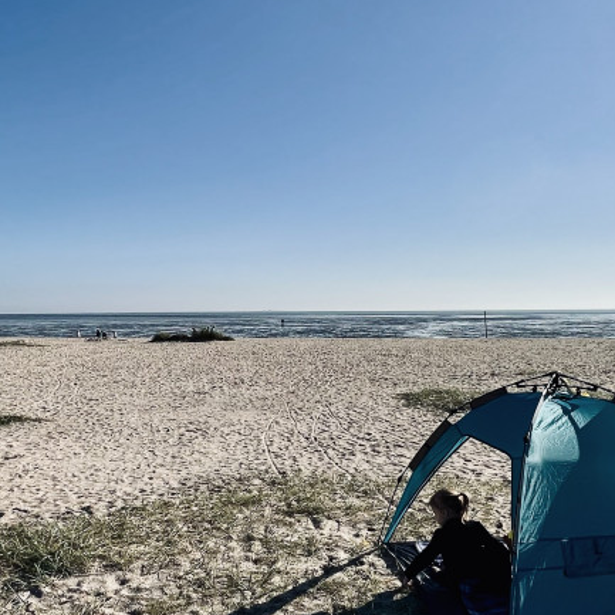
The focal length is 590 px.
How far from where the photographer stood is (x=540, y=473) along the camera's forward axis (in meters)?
4.65

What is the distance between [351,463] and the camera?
35.5 ft

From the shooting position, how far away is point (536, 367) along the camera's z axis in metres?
24.9

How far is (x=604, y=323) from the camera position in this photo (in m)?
77.9

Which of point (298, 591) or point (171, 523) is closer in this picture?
point (298, 591)

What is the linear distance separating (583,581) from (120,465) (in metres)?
8.59

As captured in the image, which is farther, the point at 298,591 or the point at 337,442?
the point at 337,442

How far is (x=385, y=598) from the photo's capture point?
594 cm

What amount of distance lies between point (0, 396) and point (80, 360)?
1075 cm

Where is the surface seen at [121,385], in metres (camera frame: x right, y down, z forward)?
(-6.54, 2.81, 20.91)

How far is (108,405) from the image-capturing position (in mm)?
16987

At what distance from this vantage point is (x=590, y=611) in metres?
4.22

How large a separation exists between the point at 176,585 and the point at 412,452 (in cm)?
629

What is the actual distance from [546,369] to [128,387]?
16549mm

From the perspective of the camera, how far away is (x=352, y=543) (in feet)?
23.7

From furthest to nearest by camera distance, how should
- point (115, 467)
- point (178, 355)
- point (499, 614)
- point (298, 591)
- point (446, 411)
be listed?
point (178, 355)
point (446, 411)
point (115, 467)
point (298, 591)
point (499, 614)

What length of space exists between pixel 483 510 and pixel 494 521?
0.42 meters

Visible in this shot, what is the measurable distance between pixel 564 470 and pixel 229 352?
95.3 feet

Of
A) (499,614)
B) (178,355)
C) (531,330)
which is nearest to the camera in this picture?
(499,614)

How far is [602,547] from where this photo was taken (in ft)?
14.3

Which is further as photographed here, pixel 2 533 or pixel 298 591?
pixel 2 533

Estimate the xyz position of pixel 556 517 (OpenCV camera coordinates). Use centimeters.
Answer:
(189, 161, 444)

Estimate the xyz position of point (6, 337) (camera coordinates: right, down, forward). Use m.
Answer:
(-25.71, 2.69, 50.89)
